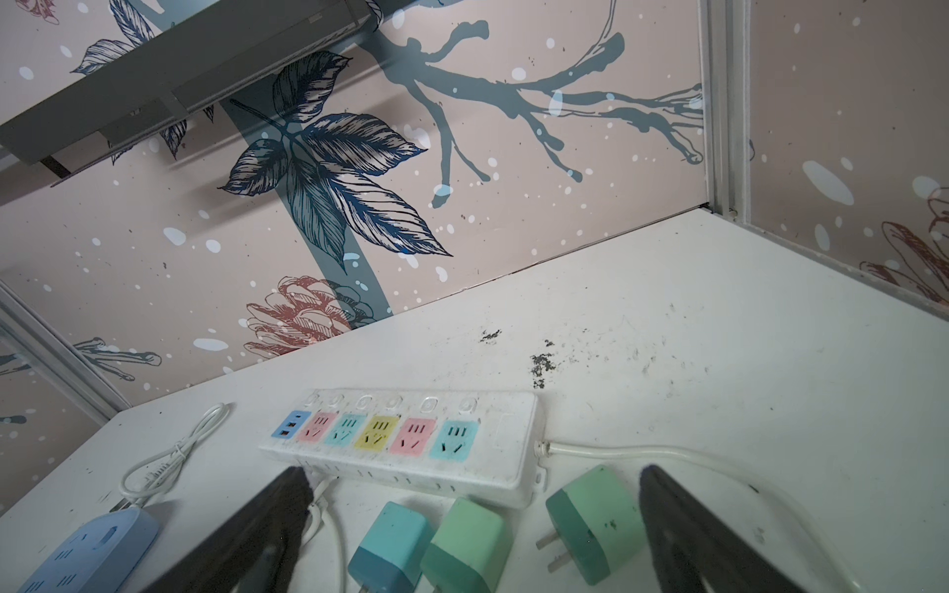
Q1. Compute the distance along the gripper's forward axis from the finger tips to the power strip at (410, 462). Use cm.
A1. Looks like 11.7 centimeters.

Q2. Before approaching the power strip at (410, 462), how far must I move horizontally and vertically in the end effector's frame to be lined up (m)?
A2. It's 0.047 meters left and 0.144 meters down.

